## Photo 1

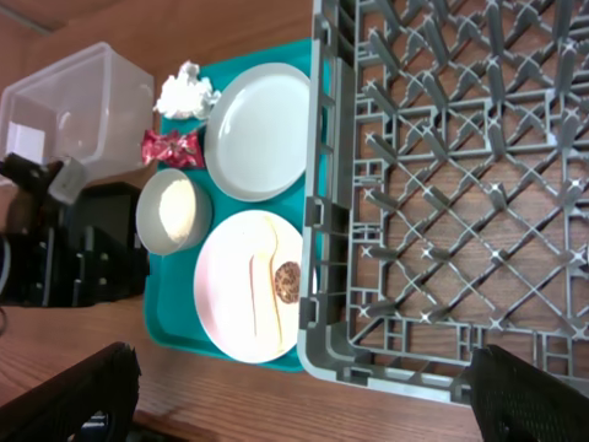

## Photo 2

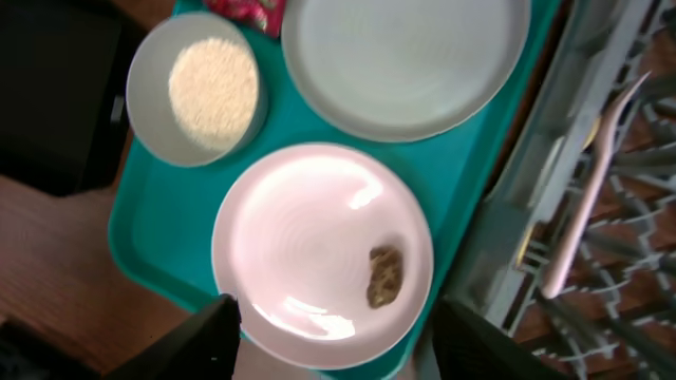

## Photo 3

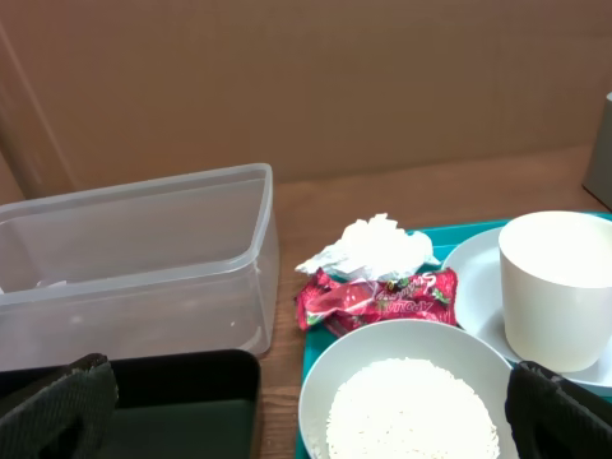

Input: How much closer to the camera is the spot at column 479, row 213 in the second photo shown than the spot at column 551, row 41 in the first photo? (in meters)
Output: 0.112 m
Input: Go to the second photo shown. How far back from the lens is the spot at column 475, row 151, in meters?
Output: 0.269 m
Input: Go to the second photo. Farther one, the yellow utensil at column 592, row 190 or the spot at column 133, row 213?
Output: the spot at column 133, row 213
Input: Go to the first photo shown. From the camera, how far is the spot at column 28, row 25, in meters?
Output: 0.943 m
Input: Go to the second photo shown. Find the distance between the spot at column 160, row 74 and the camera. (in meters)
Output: 0.302 m
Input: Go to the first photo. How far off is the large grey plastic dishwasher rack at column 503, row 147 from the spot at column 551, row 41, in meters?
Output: 0.113 m
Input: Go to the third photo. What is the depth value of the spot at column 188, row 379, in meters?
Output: 0.288 m
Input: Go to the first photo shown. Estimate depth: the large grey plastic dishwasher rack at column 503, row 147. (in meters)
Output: 0.371 m
